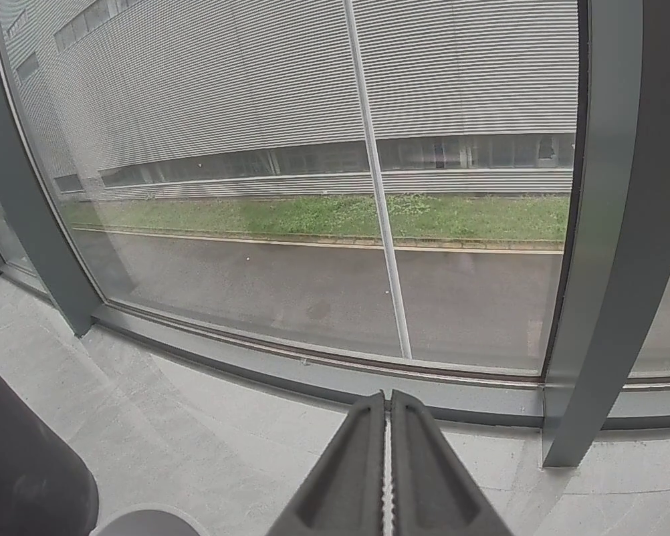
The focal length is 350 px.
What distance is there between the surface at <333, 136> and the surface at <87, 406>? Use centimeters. 97.0
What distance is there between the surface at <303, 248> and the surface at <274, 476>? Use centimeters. 44.2
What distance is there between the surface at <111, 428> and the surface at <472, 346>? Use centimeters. 87.5
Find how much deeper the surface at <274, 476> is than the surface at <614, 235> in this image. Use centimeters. 37.4
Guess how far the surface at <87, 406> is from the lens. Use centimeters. 84.0
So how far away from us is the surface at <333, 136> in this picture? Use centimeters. 47.6
